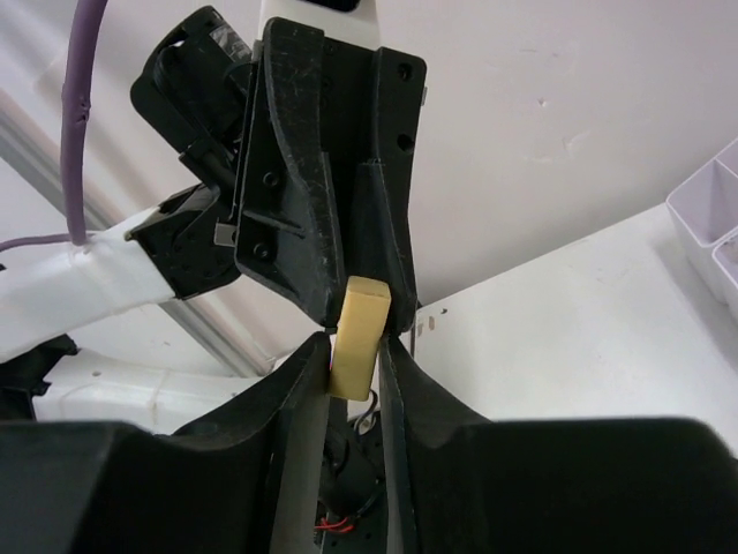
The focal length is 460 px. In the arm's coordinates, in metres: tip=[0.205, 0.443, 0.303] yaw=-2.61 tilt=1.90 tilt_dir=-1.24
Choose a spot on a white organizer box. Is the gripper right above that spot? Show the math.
White organizer box: at (703, 204)
Where the gripper would land: (355, 339)
Gap right in the image ≈ 0.251 m
Gap up in the image ≈ 0.294 m
Image right, in the arm's axes = (cos(yaw), sin(yaw)) = (cos(-2.61), sin(-2.61)) = (-0.862, -0.507)
Image up, in the arm's axes = (-sin(yaw), cos(yaw)) = (0.507, -0.862)
Move = gap right × image right + gap up × image up = 0.251 × (-0.862, -0.507) + 0.294 × (0.507, -0.862) = (-0.067, -0.381) m
New position = tip + move = (0.205, 0.443) + (-0.067, -0.381) = (0.138, 0.062) m
Distance to move = √((-0.067)² + (-0.381)²) = 0.387 m
Lined up (within 0.02 m)? 0.387 ≥ 0.02, so no
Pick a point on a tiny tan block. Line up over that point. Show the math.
Tiny tan block: at (367, 300)
Where the gripper would land: (355, 339)
Gap right in the image ≈ 0.015 m
Gap up in the image ≈ -0.012 m, ignoring height (the point only appears above the landing spot because of the viewpoint)
Image right, in the arm's axes = (cos(yaw), sin(yaw)) = (cos(-2.61), sin(-2.61)) = (-0.862, -0.507)
Image up, in the arm's axes = (-sin(yaw), cos(yaw)) = (0.507, -0.862)
Move = gap right × image right + gap up × image up = 0.015 × (-0.862, -0.507) + (-0.012) × (0.507, -0.862) = (-0.019, 0.003) m
New position = tip + move = (0.205, 0.443) + (-0.019, 0.003) = (0.186, 0.446) m
Distance to move = √((-0.019)² + 0.003²) = 0.019 m
Lined up before the move (within 0.02 m)? 0.019 < 0.02, so yes
